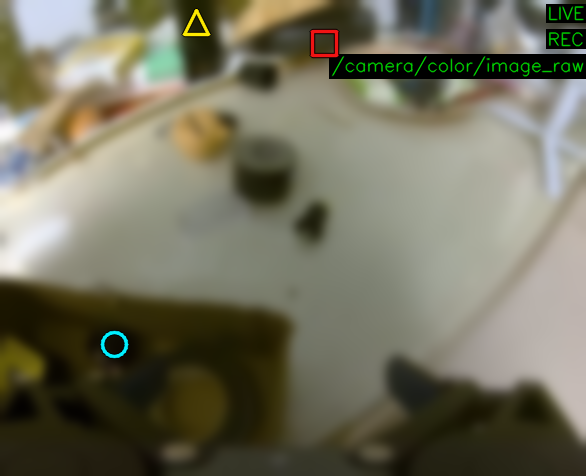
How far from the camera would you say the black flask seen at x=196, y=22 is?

Approx. 39.8 cm

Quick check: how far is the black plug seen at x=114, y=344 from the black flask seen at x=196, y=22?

Approx. 43.8 cm

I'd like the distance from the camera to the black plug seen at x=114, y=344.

Approx. 20.3 cm

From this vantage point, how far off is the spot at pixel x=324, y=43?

Approx. 47.3 cm

